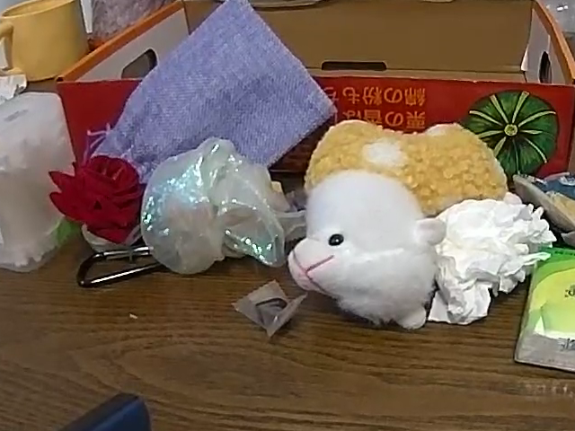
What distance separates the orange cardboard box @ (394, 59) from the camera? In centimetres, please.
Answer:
59.8 centimetres.
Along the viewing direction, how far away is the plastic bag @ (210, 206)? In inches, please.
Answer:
12.2 inches.
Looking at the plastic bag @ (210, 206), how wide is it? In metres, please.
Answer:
0.070 metres.
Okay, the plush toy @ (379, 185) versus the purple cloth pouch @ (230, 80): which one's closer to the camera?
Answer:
The plush toy.
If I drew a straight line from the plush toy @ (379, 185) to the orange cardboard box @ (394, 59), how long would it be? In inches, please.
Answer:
12.7 inches.
